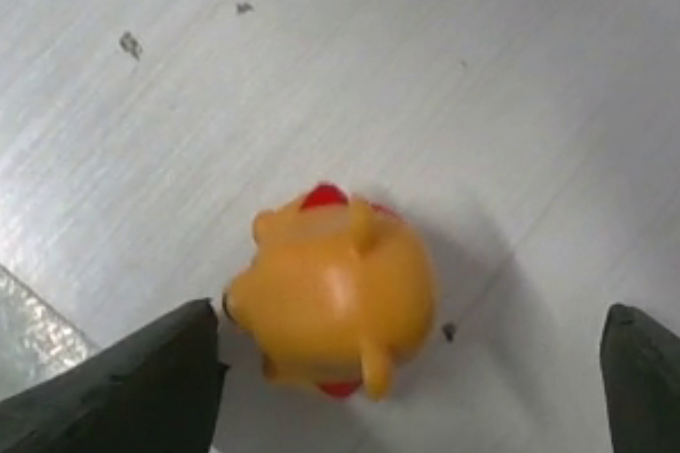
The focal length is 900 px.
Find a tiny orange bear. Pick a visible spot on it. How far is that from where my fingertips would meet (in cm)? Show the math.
Where the fingertips would meet: at (408, 326), depth ~ 14.9 cm
Tiny orange bear: at (335, 293), depth ~ 12.7 cm
Ahead = object depth - fingertip depth = 12.7 - 14.9 = -2.2 cm
Right of the fingertips ~ -1.0 cm
Down from the fingertips ~ -0.7 cm
Total distance = sqrt(ahead**2 + right**2 + down**2) = sqrt((-2.2)**2 + (-1.0)**2 + (-0.7)**2) = 2.5 cm
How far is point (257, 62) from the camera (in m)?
0.157
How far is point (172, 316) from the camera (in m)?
0.134
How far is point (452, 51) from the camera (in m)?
0.160
